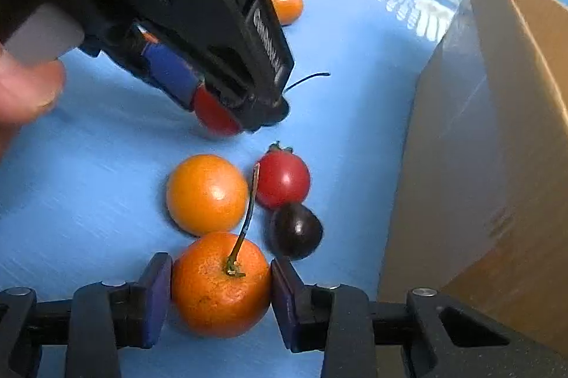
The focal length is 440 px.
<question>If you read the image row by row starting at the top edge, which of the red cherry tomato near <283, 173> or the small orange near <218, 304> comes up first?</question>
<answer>the red cherry tomato</answer>
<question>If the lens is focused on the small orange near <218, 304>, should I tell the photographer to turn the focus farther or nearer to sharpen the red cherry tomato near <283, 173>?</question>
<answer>farther</answer>
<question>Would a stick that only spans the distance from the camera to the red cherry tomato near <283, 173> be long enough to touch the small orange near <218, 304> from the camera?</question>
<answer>yes</answer>
